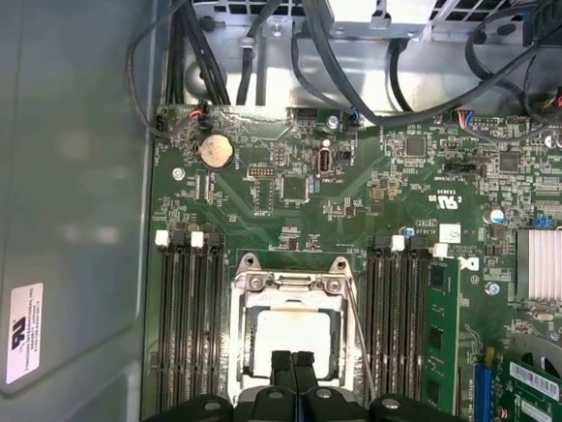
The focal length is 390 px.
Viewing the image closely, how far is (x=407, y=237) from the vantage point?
0.225 m

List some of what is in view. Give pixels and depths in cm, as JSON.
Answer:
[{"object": "cpu cover", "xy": [291, 286], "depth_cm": 22.8}]

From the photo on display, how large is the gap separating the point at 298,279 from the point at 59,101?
15.1 centimetres

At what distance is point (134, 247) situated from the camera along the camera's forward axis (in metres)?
0.220

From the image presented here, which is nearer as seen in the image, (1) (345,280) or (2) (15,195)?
(2) (15,195)

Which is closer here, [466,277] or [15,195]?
[15,195]

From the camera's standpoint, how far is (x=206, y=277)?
0.232 metres

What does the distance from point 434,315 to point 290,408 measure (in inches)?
5.57

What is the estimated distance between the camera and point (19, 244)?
120 millimetres

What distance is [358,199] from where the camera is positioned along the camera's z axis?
0.237m

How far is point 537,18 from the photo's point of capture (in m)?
0.192

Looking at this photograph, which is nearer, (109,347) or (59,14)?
(59,14)

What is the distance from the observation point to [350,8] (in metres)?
0.161

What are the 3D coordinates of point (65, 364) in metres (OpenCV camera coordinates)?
(-0.086, 0.061, 0.148)

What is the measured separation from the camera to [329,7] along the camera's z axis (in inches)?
6.35

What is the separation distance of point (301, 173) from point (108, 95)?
115 mm

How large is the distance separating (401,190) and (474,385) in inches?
4.96

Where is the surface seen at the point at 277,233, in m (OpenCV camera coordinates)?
(-0.002, 0.014, 0.235)
